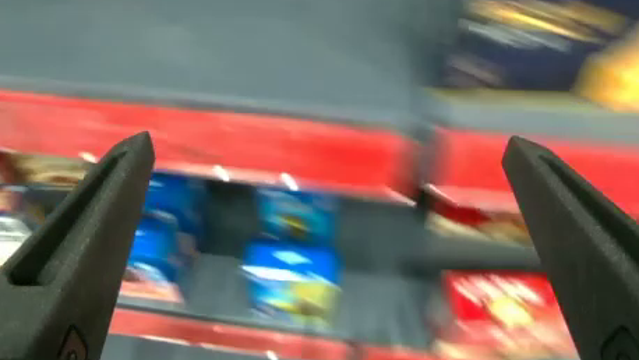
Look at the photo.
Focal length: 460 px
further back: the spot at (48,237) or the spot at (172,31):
spot at (172,31)
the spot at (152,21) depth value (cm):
33.0
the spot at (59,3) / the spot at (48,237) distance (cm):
33.0
